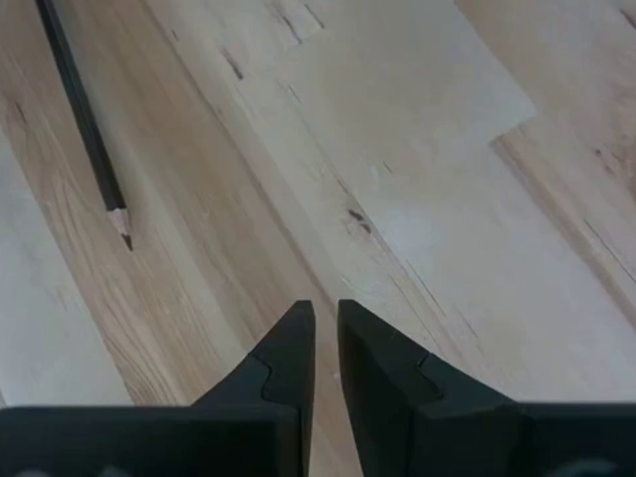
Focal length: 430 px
The spot at pixel (x=465, y=274) appears at a camera distance of 148 mm.
The depth of the spot at pixel (x=398, y=104) is 159 mm.
From the lens, the spot at pixel (x=3, y=278) is about 155 mm away.
The spot at pixel (x=383, y=235) and the spot at pixel (x=1, y=174) are 151 mm apart.
In this image, the depth of the spot at pixel (x=622, y=252) is roughly 147 mm.
In this image, the depth of the spot at pixel (x=383, y=235) is roughly 151 mm.
The spot at pixel (x=1, y=174) appears at a camera distance of 162 mm.
The actual distance between the spot at pixel (x=465, y=274) and the spot at pixel (x=3, y=278) is close to 170 mm.
